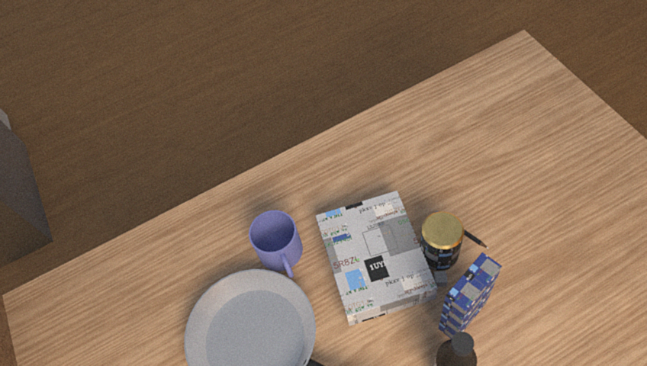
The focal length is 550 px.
The distance from the camera to the spot at x=284, y=1 is 281.9 centimetres.
The distance from the camera to the can near x=442, y=240 is 95.7 centimetres.
The distance from the camera to the mug near x=275, y=239 is 111.5 centimetres.
The distance from the camera to the bottle near x=457, y=351 is 74.3 centimetres.
The distance from the camera to the box near x=468, y=295 is 83.3 centimetres.
The distance from the camera to the spot at x=636, y=56 is 237.6 centimetres.
From the look of it, the spot at x=384, y=284 is 98.3 centimetres from the camera.
Relative to the camera, the spot at x=204, y=359 sits at a depth of 100.0 centimetres.
